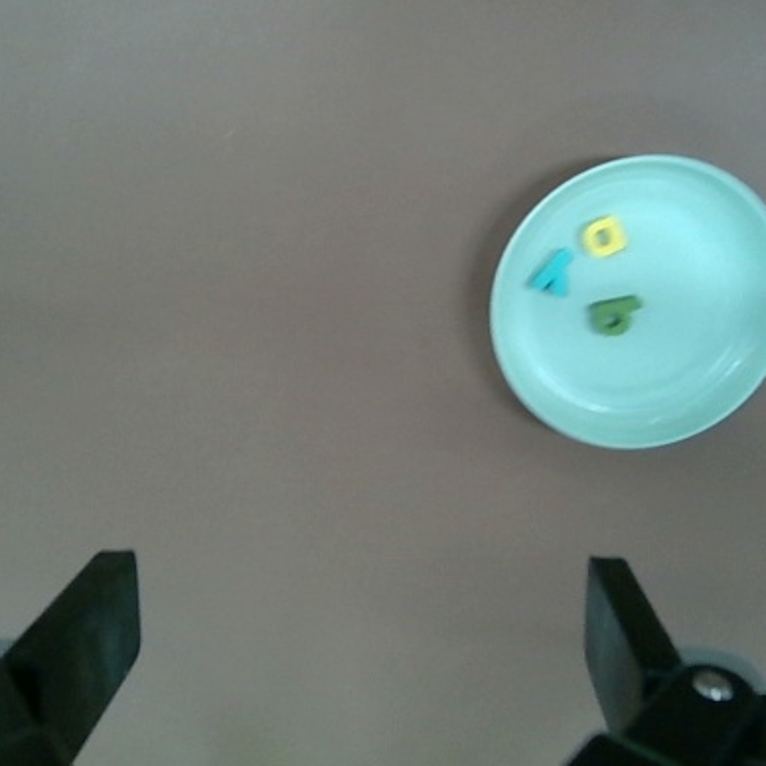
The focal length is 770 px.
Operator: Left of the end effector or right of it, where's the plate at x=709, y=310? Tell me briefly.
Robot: Going by the photo, right.
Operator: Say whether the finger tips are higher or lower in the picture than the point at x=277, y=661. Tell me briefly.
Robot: In the picture, the finger tips appear higher than the point at x=277, y=661.
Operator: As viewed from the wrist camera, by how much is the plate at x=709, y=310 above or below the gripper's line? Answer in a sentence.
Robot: Go 7 millimeters up.
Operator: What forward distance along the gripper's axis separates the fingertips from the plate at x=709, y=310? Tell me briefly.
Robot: About 361 millimeters, forward only.
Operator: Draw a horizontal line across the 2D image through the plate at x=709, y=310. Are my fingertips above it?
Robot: No.
